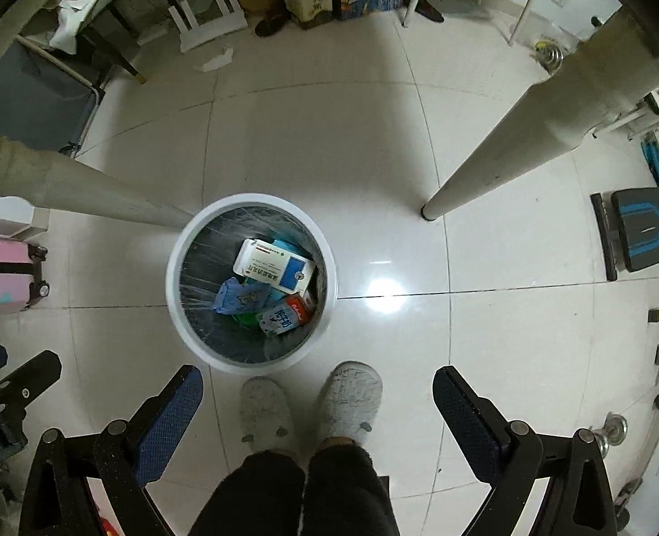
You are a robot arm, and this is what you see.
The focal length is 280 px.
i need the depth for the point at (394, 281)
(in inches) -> 23.7 in
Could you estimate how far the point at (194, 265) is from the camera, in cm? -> 39.7 cm
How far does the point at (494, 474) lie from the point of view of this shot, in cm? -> 5.3 cm
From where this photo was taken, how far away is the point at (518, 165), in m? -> 0.251 m
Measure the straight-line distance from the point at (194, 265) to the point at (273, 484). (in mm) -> 399 mm
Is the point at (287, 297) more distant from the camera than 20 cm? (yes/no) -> yes
